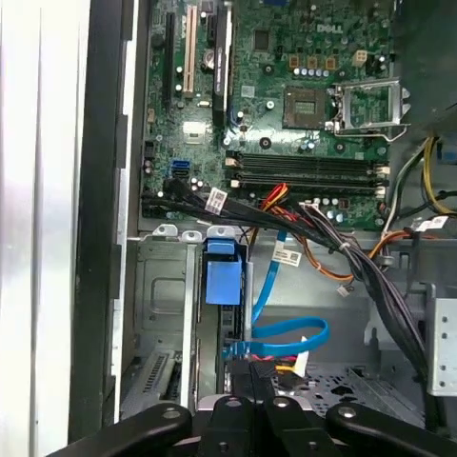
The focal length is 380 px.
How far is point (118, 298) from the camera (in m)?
0.22
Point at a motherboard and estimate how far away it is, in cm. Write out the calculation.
Location: (271, 92)
Endpoints: (146, 100), (400, 117)
Apparent span = sqrt((400 - 146)^2 + (117 - 100)^2) = 255 px
Physical span ≈ 24.6 cm
Distance = focal length * physical span / apparent span = 380 * 24.6 / 255 = 36.7 cm
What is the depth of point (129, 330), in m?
0.35
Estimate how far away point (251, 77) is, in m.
0.38
